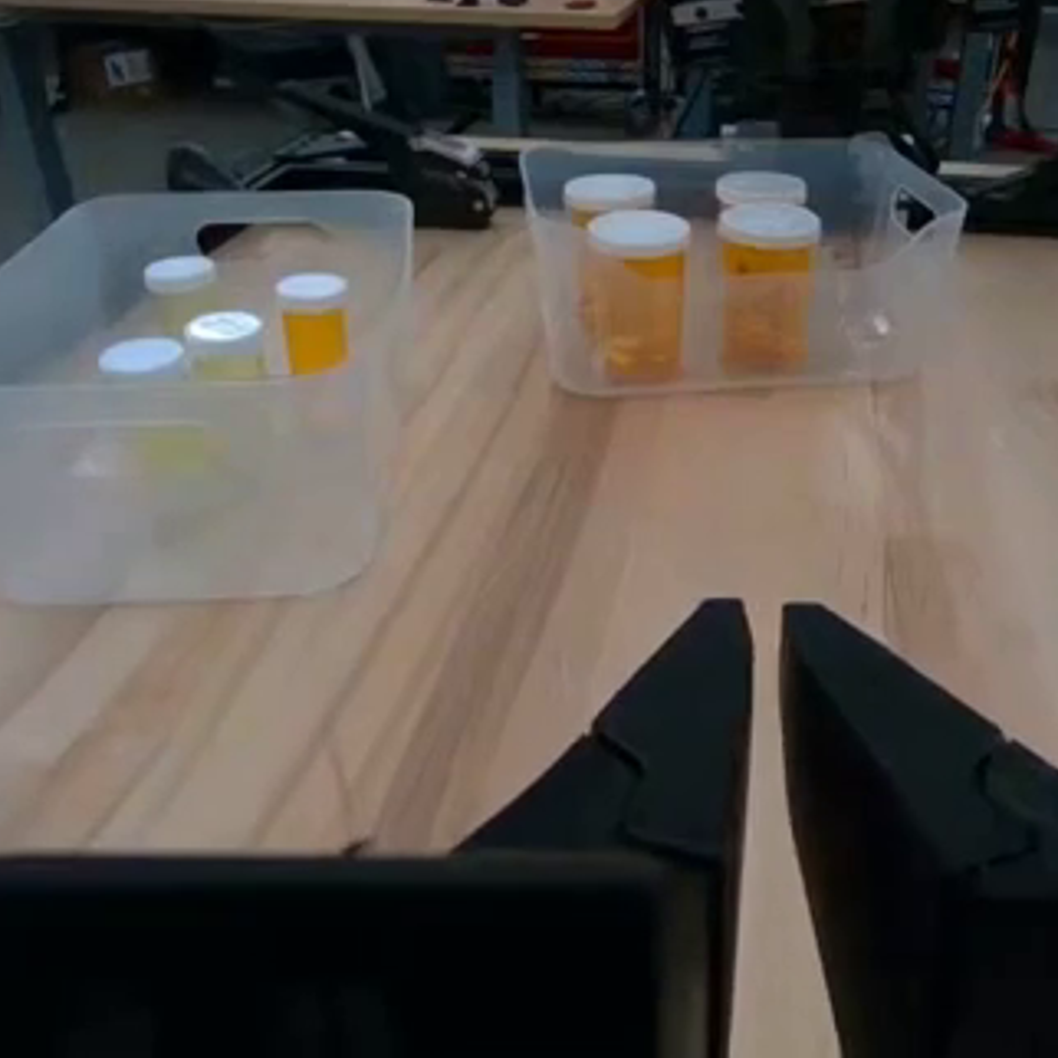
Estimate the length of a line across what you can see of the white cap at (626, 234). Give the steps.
Physical size ≈ 4.4 cm
Opposite edges: (589, 234), (688, 234)
Apparent size = 688 − 589 = 99 px
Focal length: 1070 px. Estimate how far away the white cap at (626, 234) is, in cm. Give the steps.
Depth = focal length × physical size / apparent size = 1070 × 4.4 / 99 = 47.6 cm
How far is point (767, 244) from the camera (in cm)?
48.1
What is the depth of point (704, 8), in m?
0.531
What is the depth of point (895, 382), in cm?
52.0
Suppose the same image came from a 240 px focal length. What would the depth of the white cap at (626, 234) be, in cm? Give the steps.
Depth = focal length × physical size / apparent size = 240 × 4.4 / 99 = 10.7 cm
